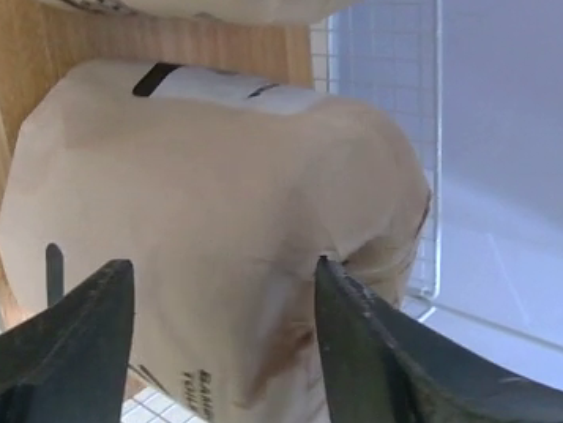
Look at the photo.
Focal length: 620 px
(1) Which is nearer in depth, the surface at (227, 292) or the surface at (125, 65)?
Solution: the surface at (227, 292)
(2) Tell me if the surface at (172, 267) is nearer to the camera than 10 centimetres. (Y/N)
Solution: N
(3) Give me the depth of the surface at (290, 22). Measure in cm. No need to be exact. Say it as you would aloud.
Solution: fifteen centimetres
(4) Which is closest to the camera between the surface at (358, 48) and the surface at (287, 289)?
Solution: the surface at (287, 289)
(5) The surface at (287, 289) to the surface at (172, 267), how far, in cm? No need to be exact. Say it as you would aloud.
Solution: three centimetres
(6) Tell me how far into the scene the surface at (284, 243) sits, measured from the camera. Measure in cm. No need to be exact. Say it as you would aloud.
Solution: fifteen centimetres
